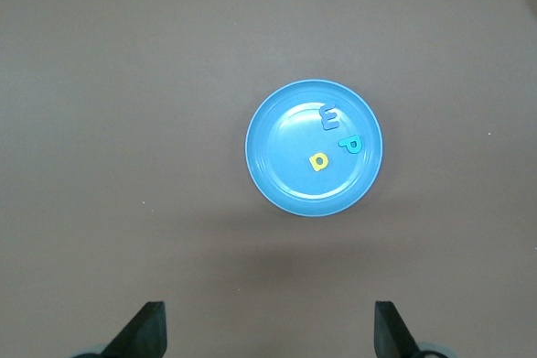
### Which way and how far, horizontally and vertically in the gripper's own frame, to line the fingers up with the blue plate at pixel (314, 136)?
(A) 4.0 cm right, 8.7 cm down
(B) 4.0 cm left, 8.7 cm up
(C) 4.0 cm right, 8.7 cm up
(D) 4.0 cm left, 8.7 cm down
(C)

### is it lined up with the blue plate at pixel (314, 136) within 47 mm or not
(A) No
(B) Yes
(A)

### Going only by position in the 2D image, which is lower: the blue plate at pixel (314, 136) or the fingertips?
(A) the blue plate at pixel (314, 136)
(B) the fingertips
(B)

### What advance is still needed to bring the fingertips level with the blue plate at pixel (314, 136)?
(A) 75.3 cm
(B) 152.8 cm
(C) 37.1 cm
(C)

